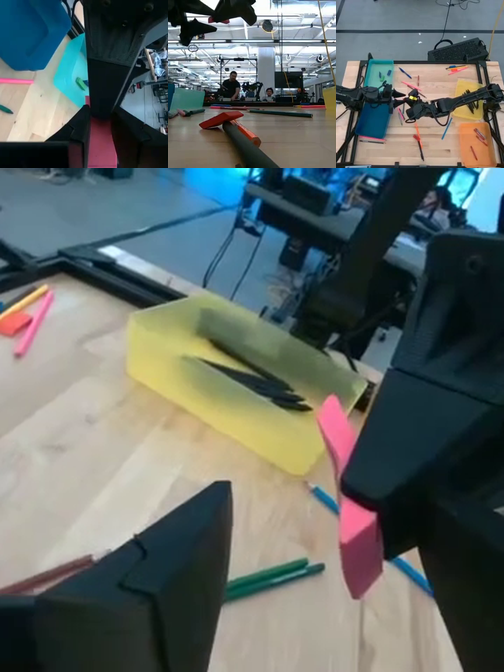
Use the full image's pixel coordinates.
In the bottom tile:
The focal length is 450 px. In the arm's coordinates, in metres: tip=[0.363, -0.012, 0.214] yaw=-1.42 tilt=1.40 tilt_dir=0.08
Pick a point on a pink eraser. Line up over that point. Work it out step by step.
Pink eraser: pixel (346, 511)
Going straight down, the gripper lands at: (325, 503)
Offset right in the picture ≈ 0.003 m
Offset up in the picture ≈ -0.009 m
Picture right, in the arm's axes = (cos(yaw), sin(yaw)) = (cos(-1.42), sin(-1.42)) = (0.150, -0.989)
Picture up, in the arm's axes = (-sin(yaw), cos(yaw)) = (0.989, 0.150)
Move = offset right × picture right + offset up × picture up = 0.003 × (0.150, -0.989) + (-0.009) × (0.989, 0.150) = (-0.008, -0.004) m
New position = tip + move = (0.363, -0.012) + (-0.008, -0.004) = (0.355, -0.016) m
Length of the move = √((-0.008)² + (-0.004)²) = 0.009 m
Already lined up (within 0.02 m)? 0.009 < 0.02, so yes
